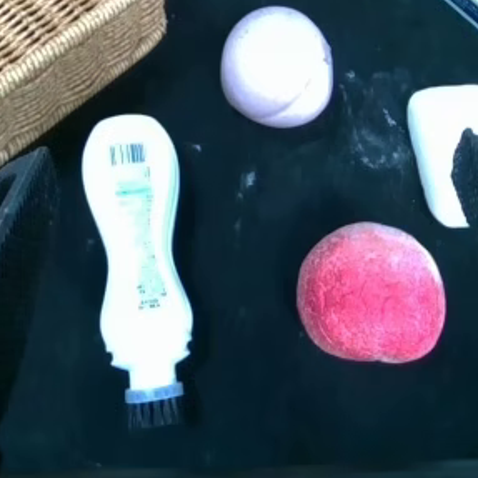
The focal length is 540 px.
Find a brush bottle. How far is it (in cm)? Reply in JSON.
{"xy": [135, 253], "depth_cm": 25.0}
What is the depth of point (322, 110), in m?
0.310
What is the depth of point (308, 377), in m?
0.277
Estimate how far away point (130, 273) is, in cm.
24.7
